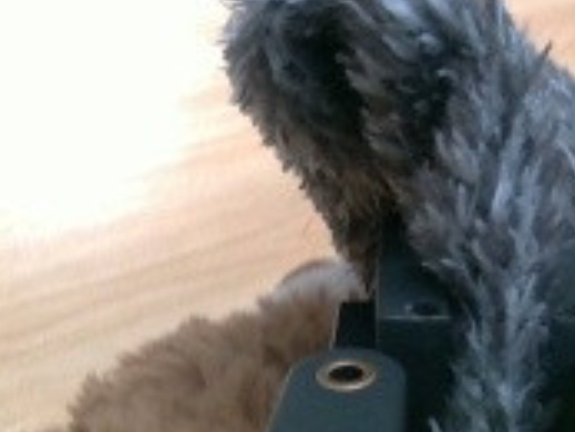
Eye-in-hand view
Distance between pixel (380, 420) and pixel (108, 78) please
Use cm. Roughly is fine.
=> 28 cm
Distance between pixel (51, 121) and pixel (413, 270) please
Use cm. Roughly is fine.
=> 24 cm
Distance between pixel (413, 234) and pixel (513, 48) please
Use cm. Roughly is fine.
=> 3 cm
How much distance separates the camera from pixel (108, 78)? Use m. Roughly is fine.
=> Roughly 0.33 m from the viewpoint.
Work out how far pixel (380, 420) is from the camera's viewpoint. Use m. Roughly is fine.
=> About 0.07 m from the camera.
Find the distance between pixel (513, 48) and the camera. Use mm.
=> Its depth is about 96 mm.
